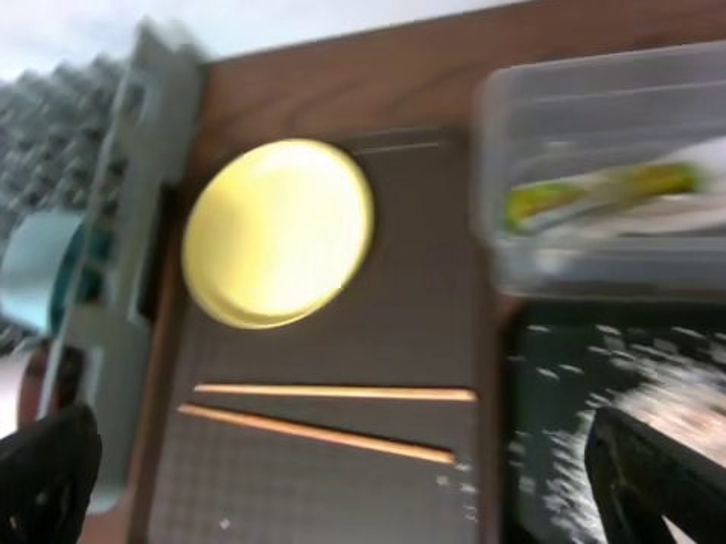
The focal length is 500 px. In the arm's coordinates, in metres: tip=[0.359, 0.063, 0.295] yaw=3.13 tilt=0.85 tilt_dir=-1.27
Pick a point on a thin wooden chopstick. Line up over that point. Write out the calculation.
Thin wooden chopstick: at (251, 421)
Spot straight below the gripper: (474, 455)
Offset right in the picture ≈ -0.181 m
Offset up in the picture ≈ 0.026 m
Picture right, in the arm's axes = (cos(yaw), sin(yaw)) = (cos(3.13), sin(3.13)) = (-1.000, 0.012)
Picture up, in the arm's axes = (-sin(yaw), cos(yaw)) = (-0.012, -1.000)
Move = offset right × picture right + offset up × picture up = -0.181 × (-1.000, 0.012) + 0.026 × (-0.012, -1.000) = (0.181, -0.028) m
New position = tip + move = (0.359, 0.063) + (0.181, -0.028) = (0.540, 0.035) m
Length of the move = √(0.181² + (-0.028)²) = 0.183 m
Lined up before the move (within 0.02 m)? 0.183 ≥ 0.02, so no
